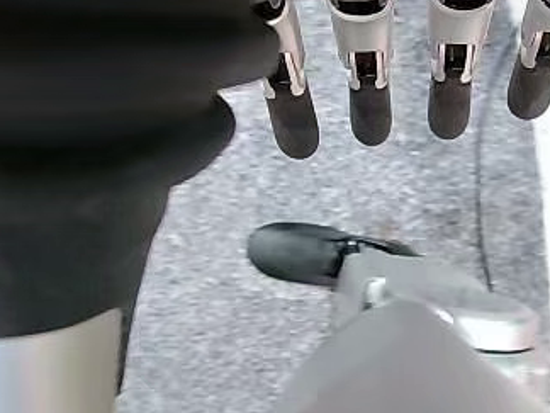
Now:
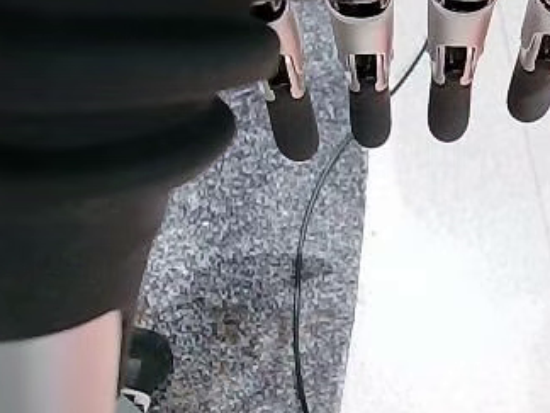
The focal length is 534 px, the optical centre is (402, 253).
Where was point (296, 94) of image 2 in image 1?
on the gripper
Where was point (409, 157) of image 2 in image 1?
out of view
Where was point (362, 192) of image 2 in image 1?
hidden
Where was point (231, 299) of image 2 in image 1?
[446, 207]
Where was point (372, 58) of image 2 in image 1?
on the gripper
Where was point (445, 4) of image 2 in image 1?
on the gripper
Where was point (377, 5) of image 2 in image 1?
on the gripper
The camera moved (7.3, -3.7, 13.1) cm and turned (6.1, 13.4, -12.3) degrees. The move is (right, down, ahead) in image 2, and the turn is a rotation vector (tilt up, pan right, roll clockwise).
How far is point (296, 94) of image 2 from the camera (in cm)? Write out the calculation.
Match in image 1: it moves with the camera, so can't triangulate
Depth by eye ≈ 16.4 cm
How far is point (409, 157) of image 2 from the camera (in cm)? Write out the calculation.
Match in image 1: out of view, so can't triangulate
Depth by eye ≈ 64.7 cm
